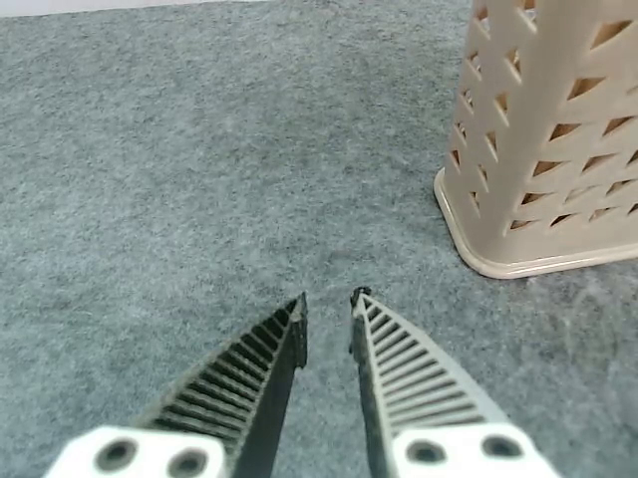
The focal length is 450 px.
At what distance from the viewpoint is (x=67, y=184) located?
257mm

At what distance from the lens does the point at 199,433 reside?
8.0 cm

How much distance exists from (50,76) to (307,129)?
0.205 m

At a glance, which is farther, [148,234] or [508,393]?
[148,234]

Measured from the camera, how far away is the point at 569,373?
0.171 metres

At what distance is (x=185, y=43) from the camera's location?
34.4 cm

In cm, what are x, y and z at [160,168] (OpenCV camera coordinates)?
(-9.1, -4.0, 26.0)

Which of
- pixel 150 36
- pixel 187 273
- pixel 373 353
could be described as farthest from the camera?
pixel 150 36

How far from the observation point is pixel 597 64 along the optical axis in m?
0.117

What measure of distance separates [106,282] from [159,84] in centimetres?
16.2

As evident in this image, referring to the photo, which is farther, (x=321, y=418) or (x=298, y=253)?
(x=298, y=253)

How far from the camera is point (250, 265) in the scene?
21.3cm

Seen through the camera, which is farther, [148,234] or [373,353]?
[148,234]

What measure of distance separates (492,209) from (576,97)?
0.189ft

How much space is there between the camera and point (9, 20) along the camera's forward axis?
39.3 cm

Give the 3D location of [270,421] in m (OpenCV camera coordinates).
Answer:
(-0.010, 0.040, 0.098)

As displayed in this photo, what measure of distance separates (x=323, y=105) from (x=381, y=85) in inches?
1.63

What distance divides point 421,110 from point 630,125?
149 millimetres

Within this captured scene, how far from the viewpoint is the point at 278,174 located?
25.0 cm

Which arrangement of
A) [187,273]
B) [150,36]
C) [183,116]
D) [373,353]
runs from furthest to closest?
1. [150,36]
2. [183,116]
3. [187,273]
4. [373,353]

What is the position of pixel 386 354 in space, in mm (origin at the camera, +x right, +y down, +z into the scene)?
(15, 26, 99)

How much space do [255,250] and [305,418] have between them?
8.3 cm

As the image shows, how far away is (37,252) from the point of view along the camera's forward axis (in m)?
0.228
